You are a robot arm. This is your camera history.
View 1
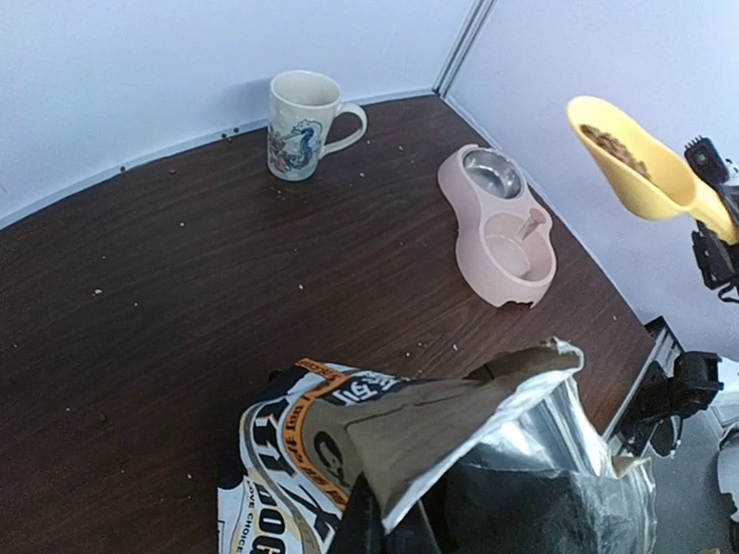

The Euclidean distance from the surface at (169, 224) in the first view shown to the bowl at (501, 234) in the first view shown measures 48.5 cm.
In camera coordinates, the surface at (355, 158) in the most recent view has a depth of 60.2 cm.
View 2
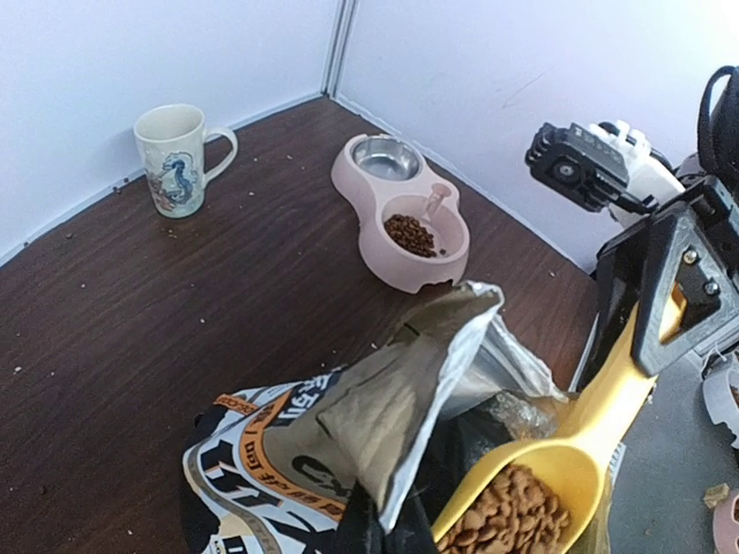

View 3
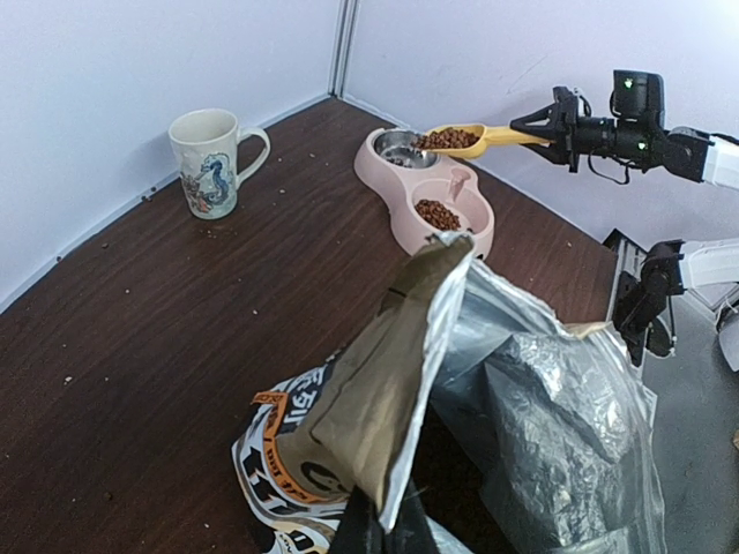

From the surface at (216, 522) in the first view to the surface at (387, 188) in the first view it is 50.3 cm.
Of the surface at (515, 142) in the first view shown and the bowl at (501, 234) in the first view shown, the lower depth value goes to the bowl at (501, 234) in the first view shown.
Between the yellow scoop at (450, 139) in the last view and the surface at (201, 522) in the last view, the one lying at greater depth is the yellow scoop at (450, 139) in the last view.
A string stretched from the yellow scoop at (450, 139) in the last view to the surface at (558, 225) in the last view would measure 27.0 cm.
